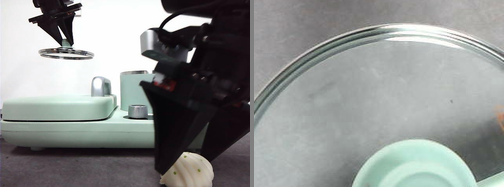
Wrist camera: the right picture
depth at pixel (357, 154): 0.361 metres.
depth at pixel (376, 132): 0.365 metres.
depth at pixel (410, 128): 0.364 metres.
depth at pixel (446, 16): 0.397 metres.
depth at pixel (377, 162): 0.119 metres.
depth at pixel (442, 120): 0.363 metres.
